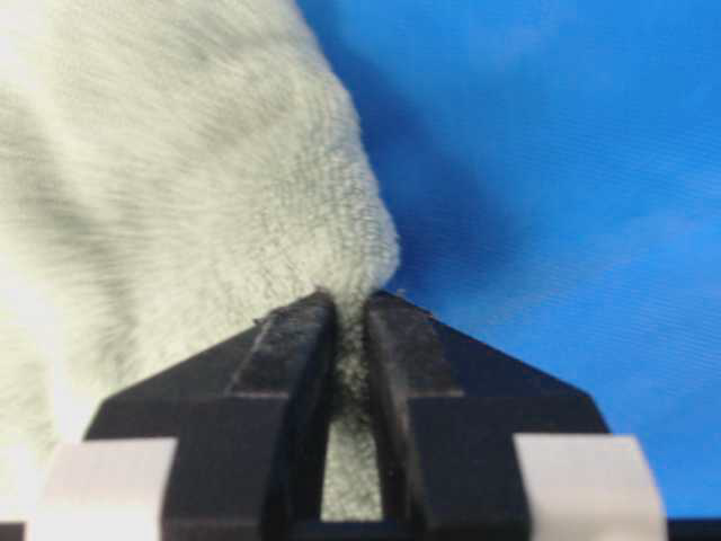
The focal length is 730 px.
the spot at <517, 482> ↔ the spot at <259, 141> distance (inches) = 4
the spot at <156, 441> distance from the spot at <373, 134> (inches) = 5
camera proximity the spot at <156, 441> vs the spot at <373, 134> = spot at <156, 441>
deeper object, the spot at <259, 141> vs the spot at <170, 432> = spot at <259, 141>
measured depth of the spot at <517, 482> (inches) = 3
